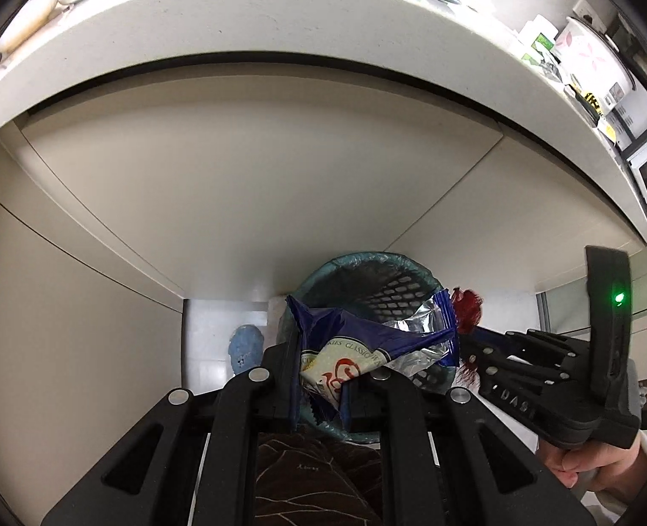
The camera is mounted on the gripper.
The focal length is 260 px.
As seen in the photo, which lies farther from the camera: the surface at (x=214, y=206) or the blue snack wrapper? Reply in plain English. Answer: Of the pair the surface at (x=214, y=206) and the blue snack wrapper, the one farther out is the surface at (x=214, y=206).
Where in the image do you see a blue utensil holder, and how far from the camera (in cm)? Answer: I don't see the blue utensil holder anywhere in the frame.
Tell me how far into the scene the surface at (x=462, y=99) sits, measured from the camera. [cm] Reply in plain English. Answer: The surface at (x=462, y=99) sits 13.2 cm from the camera.
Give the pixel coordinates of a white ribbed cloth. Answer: The camera can't see the white ribbed cloth from here.
